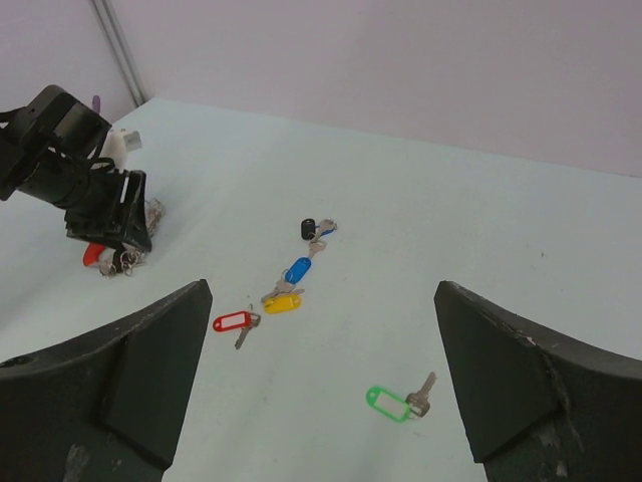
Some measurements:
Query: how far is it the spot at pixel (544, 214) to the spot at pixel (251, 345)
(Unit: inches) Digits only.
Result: 18.4
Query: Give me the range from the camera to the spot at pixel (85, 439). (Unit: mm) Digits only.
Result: 73
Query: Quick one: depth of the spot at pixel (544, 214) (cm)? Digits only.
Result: 58.9
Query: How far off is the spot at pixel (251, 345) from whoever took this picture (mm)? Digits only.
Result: 471
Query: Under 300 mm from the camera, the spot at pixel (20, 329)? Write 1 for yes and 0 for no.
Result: 0
